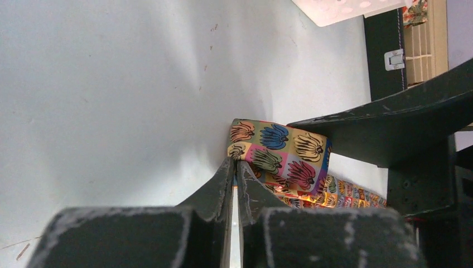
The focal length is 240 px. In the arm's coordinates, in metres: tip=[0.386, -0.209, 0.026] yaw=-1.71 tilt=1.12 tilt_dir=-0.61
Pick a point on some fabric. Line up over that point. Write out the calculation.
Fabric: pixel (414, 14)
Spot straight below the gripper: (234, 163)
Gap right in the picture ≈ 0.299 m
Gap up in the picture ≈ 0.193 m
Picture right, in the arm's axes = (cos(yaw), sin(yaw)) = (cos(-1.71), sin(-1.71)) = (-0.139, -0.990)
Picture up, in the arm's axes = (-sin(yaw), cos(yaw)) = (0.990, -0.139)
Move = gap right × picture right + gap up × picture up = 0.299 × (-0.139, -0.990) + 0.193 × (0.990, -0.139) = (0.150, -0.323) m
Target = tip + move = (0.386, -0.209) + (0.150, -0.323) = (0.536, -0.532) m
Distance to move = √(0.150² + (-0.323)²) = 0.356 m
Lined up before the move (within 0.02 m)? 0.356 ≥ 0.02, so no
